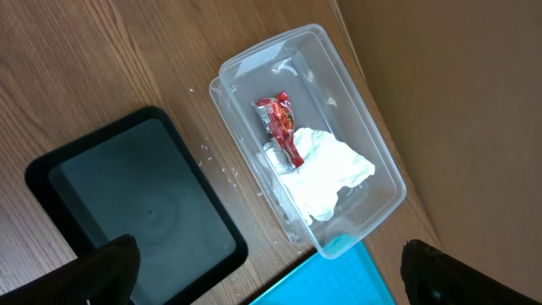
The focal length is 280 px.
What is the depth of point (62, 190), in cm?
37.3
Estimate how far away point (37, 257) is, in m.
0.359
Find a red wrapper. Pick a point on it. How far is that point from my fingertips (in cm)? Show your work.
Where the fingertips would meet: pixel (269, 251), depth ≈ 9.5 cm
Red wrapper: pixel (273, 107), depth ≈ 46.8 cm
Ahead = object depth - fingertip depth = 46.8 - 9.5 = 37.3 cm
Right of the fingertips ≈ 0.4 cm
Down from the fingertips ≈ -11.3 cm
Total distance = √(ahead² + right² + down²) = √(37.3² + 0.4² + (-11.3)²) = 39.0 cm
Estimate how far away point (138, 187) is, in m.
0.407
